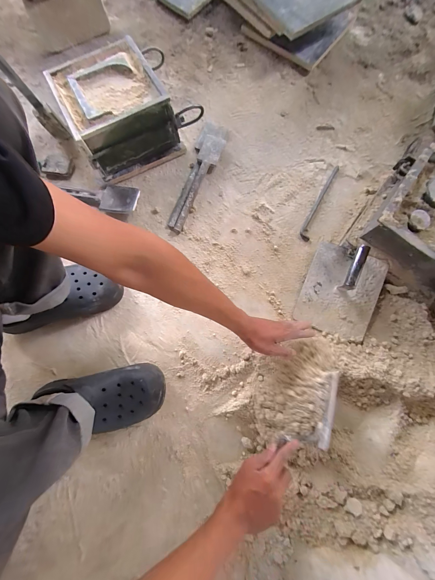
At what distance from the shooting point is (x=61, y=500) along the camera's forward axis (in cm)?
51.1

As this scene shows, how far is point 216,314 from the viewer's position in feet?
1.323

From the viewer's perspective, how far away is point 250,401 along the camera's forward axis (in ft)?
1.734

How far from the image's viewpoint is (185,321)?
58.1 centimetres

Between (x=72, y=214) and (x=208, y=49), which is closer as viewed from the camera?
(x=72, y=214)

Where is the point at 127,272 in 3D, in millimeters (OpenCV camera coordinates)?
(-106, -21, 290)

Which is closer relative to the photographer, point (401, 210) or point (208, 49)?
point (401, 210)

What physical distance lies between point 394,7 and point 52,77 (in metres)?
1.116

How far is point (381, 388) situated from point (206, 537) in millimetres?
439

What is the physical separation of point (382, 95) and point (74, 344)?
1103 millimetres

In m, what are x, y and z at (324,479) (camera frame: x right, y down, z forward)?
(0.212, 0.374, 0.483)

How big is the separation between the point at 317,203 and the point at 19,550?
3.399 ft

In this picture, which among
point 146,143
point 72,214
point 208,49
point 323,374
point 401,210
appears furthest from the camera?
point 208,49

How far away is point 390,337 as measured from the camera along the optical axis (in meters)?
0.569

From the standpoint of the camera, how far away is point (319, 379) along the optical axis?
1.547 feet

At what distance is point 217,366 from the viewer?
561 millimetres

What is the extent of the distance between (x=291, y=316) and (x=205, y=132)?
0.540m

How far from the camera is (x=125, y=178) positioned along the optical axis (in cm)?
63.5

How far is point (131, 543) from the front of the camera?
1.634ft

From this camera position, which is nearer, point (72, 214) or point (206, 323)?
point (72, 214)

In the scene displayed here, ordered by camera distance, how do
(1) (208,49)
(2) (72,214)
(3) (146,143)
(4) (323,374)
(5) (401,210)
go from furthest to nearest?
1. (1) (208,49)
2. (3) (146,143)
3. (5) (401,210)
4. (4) (323,374)
5. (2) (72,214)

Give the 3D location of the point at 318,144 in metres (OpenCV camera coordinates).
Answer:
(0.284, -0.409, 0.687)

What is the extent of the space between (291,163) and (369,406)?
2.078 feet
